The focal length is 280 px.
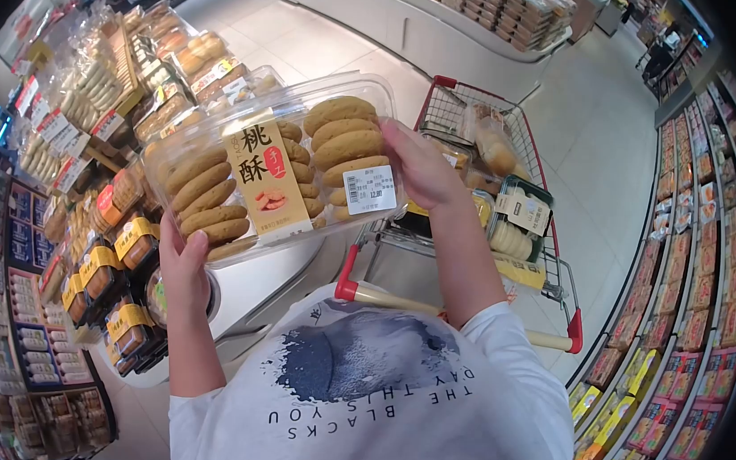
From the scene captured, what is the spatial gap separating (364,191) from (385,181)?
0.021m

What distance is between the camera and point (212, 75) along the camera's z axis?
28.42 inches

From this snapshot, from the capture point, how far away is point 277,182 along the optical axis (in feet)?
0.741

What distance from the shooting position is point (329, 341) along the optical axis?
0.884 ft

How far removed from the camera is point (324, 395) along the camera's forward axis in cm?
20.9

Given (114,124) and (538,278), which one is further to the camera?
(114,124)

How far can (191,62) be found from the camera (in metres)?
0.727

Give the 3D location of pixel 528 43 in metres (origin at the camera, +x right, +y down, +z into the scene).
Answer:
(0.845, -0.938, 0.973)

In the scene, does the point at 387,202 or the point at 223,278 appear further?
the point at 223,278

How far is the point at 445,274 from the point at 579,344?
1.215ft

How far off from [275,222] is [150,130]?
0.752m

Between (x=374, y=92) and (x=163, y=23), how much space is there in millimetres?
1828

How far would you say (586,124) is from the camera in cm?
156.1

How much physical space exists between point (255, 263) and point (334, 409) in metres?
0.626

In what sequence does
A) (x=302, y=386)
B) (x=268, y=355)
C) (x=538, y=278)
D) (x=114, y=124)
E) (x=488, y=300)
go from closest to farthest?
(x=302, y=386) → (x=268, y=355) → (x=488, y=300) → (x=538, y=278) → (x=114, y=124)

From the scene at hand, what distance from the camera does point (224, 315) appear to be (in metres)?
0.669

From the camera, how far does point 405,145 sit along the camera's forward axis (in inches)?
9.37

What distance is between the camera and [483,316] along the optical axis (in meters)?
0.321

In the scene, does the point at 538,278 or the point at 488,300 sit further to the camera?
the point at 538,278

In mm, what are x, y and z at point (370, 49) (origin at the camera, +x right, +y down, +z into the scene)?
(48, -1420, 1819)

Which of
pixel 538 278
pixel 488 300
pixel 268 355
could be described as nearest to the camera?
pixel 268 355

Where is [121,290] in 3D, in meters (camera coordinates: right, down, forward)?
(-0.631, 0.160, 0.479)

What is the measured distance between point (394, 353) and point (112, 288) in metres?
0.716
